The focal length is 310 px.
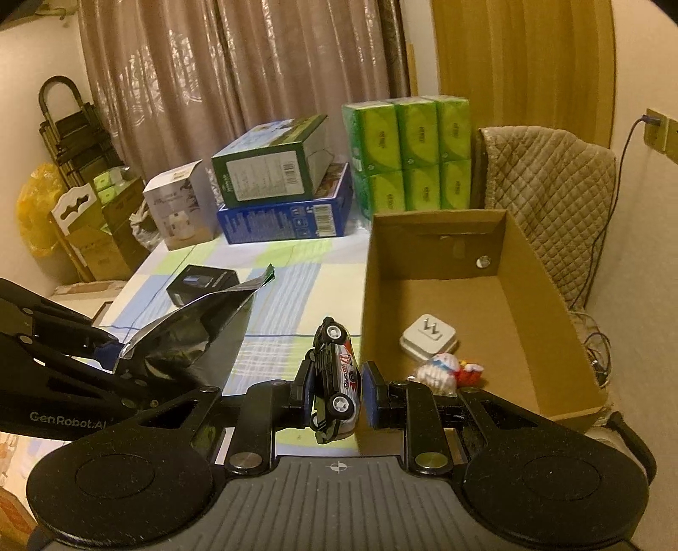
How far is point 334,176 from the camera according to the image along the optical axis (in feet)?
2.279

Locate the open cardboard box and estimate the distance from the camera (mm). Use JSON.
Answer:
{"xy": [547, 297], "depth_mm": 305}

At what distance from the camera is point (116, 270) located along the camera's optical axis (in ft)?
3.945

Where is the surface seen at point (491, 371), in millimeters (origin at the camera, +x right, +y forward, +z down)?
(201, 375, 100)

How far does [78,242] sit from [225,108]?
98.1 cm

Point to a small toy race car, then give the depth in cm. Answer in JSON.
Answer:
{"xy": [337, 373], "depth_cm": 13.2}

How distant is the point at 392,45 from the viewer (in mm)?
1087

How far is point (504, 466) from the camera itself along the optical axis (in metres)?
0.051

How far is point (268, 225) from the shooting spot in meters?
0.668

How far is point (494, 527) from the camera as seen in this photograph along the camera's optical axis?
37 millimetres

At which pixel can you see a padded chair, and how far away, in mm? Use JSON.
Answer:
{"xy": [551, 191], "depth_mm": 628}

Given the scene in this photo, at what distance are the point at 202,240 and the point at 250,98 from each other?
1028mm

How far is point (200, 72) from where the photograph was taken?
4.091 ft

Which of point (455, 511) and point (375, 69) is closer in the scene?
point (455, 511)

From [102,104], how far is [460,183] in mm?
2173

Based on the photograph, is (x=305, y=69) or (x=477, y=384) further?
(x=305, y=69)

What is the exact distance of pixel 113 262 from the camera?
117.6 centimetres

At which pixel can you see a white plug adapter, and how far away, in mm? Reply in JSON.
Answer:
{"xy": [428, 337], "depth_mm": 398}

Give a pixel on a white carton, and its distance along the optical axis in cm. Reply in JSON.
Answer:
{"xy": [178, 212], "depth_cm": 68.1}

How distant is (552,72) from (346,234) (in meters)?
0.655

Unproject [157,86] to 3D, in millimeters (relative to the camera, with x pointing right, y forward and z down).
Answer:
(-997, 1272, -1154)
